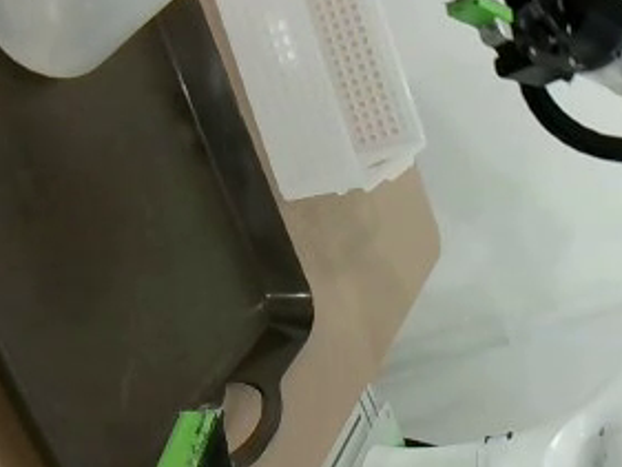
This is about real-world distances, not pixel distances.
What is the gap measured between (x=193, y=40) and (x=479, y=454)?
666 mm

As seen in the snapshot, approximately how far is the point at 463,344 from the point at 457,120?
55.4 centimetres

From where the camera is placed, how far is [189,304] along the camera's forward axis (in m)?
0.499

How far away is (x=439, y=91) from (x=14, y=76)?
4.450ft

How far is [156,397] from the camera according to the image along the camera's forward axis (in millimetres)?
443

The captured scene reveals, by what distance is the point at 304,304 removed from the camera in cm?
59.2

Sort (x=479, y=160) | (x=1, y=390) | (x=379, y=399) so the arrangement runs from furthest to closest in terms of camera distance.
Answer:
1. (x=479, y=160)
2. (x=379, y=399)
3. (x=1, y=390)

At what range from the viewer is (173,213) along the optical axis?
0.506 m

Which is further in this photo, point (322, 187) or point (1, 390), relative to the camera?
point (322, 187)

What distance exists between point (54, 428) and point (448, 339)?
160.5 cm

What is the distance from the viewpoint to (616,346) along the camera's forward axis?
1751 mm

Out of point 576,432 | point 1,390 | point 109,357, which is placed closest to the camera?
point 1,390

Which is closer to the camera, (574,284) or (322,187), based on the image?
(322,187)

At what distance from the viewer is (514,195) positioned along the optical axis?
1700 mm

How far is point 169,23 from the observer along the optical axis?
0.537 m

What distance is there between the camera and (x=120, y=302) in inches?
17.29

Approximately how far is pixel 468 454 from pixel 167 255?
2.074 ft

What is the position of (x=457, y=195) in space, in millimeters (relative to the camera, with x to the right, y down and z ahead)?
(321, -82, 1750)

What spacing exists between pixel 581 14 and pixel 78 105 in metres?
0.321

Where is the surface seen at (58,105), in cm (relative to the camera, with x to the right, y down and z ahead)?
(-14.1, -6.9, 42.7)

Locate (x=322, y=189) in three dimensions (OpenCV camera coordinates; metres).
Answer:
(0.009, -0.036, 0.658)

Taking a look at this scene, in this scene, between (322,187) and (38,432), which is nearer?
(38,432)

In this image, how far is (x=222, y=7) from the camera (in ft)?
2.045
